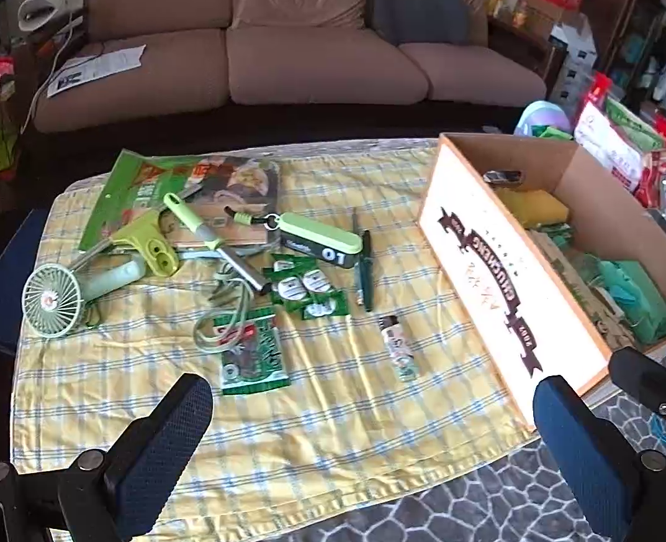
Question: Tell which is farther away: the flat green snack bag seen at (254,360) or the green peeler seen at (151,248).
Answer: green peeler

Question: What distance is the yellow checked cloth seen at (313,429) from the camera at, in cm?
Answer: 33.7

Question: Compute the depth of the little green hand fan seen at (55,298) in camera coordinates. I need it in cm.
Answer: 34.7

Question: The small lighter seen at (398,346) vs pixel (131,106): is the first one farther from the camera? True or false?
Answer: false

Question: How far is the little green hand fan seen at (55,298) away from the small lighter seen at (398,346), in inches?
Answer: 15.3

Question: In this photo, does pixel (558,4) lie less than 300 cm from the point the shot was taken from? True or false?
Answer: true

